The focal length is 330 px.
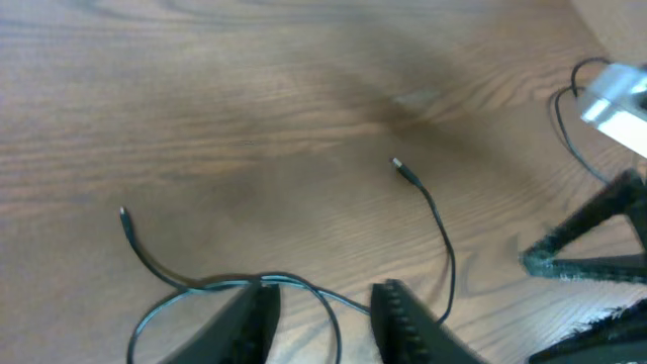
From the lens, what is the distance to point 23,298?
0.267 meters

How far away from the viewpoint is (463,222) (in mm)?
412

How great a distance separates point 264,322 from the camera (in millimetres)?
93

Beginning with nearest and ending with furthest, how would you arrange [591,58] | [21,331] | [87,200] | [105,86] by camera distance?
1. [21,331]
2. [87,200]
3. [105,86]
4. [591,58]

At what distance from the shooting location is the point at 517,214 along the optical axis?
0.441 m

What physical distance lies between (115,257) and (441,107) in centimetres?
43.7

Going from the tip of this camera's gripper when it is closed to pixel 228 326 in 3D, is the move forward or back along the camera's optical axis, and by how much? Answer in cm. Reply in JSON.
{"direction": "back", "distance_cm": 2.9}

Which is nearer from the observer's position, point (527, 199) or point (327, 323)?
point (327, 323)

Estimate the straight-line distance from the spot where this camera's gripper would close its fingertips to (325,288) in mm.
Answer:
253

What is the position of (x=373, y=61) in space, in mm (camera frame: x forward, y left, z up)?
(471, -69, 174)

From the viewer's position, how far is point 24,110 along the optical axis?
32.0 centimetres

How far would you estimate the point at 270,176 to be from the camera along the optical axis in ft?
1.197

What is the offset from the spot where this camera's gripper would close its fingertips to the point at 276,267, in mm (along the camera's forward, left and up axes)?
(236, 49, -52)

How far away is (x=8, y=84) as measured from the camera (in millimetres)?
325

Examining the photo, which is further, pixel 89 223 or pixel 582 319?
pixel 582 319

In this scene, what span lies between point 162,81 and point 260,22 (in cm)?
15.7

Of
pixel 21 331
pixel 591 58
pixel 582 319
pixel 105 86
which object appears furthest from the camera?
pixel 591 58

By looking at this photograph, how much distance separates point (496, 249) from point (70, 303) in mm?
453

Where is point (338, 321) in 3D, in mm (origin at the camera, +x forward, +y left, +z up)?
(328, -12, -139)

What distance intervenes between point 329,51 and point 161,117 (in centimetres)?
23.8

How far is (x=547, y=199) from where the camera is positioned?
1.527 feet

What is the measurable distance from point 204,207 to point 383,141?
0.232 m

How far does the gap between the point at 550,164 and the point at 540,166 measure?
0.022 m

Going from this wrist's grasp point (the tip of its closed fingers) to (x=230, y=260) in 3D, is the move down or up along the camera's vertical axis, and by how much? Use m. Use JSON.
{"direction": "down", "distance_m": 0.043}

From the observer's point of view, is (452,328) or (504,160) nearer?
(452,328)

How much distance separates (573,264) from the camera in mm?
197

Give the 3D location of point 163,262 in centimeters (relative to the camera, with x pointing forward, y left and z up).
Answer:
(30.5, 15.2, -7.5)
